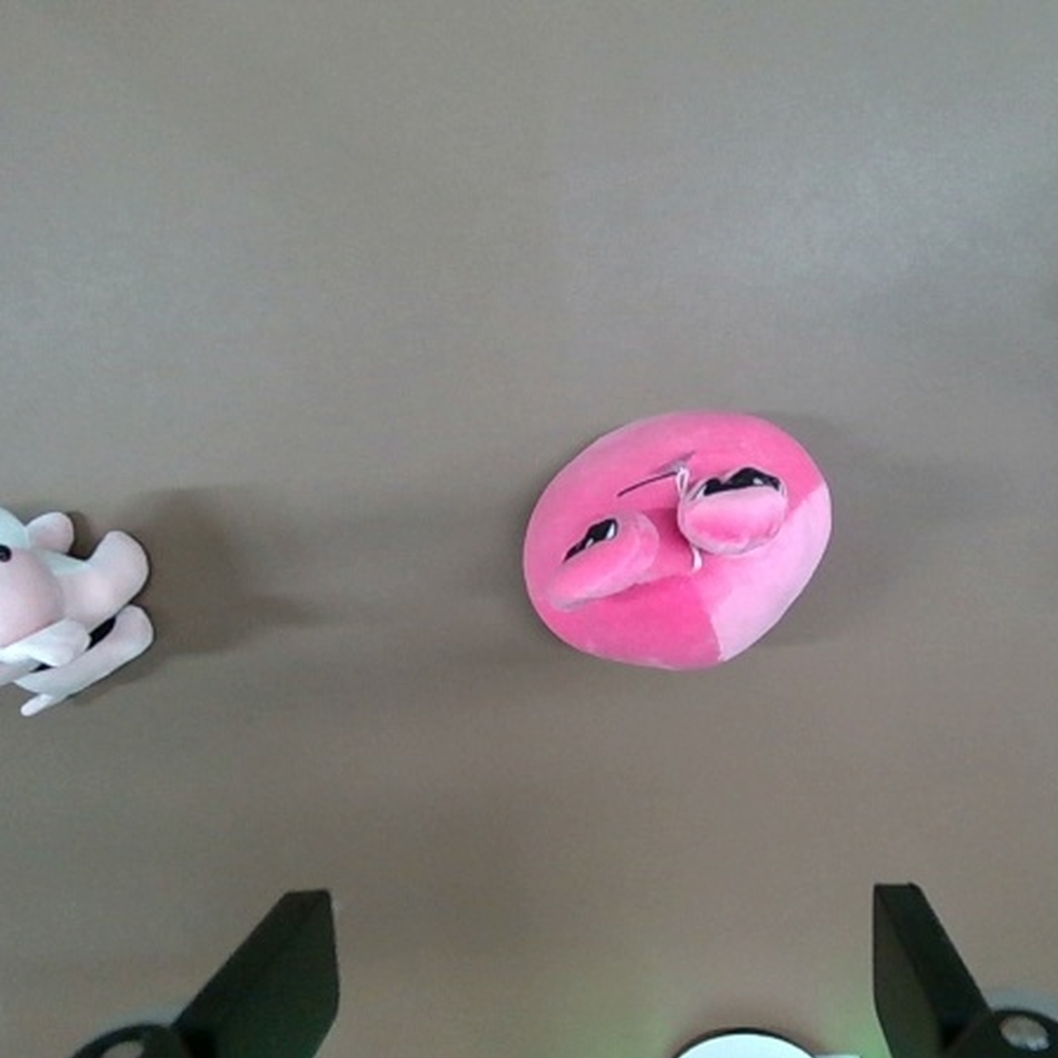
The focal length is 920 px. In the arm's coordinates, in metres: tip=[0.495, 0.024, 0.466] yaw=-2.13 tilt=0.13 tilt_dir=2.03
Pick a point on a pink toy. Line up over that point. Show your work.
Pink toy: at (678, 537)
Going straight down, the gripper lands at: (682, 547)
Error right in the picture: about -0.001 m
Error up in the picture: about 0.005 m
Picture right, in the arm's axes = (cos(yaw), sin(yaw)) = (cos(-2.13), sin(-2.13)) = (-0.531, -0.848)
Picture up, in the arm's axes = (-sin(yaw), cos(yaw)) = (0.848, -0.531)
Move = error right * picture right + error up * picture up = -0.001 * (-0.531, -0.848) + 0.005 * (0.848, -0.531) = (0.005, -0.002) m
Goal = tip + move = (0.495, 0.024) + (0.005, -0.002) = (0.500, 0.022) m
Distance to move = sqrt(0.005^2 + (-0.002)^2) = 0.005 m
Lined up before the move (within 0.02 m)? 0.005 < 0.02, so yes
